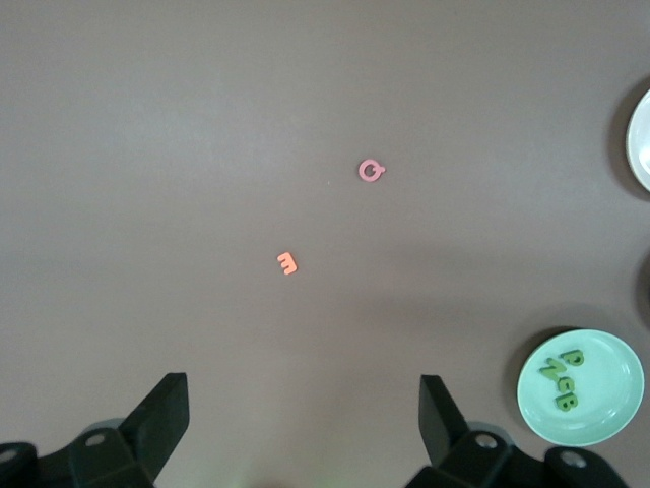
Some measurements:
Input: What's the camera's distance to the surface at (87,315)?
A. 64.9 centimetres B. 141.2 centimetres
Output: A
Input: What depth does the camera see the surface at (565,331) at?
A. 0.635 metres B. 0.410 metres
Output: A
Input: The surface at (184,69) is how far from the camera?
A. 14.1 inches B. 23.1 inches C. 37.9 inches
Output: B
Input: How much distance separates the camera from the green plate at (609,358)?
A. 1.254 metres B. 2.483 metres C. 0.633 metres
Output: C
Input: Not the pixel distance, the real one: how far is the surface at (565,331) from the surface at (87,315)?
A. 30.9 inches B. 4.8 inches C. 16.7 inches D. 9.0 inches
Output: A
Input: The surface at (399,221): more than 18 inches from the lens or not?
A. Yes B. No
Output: A
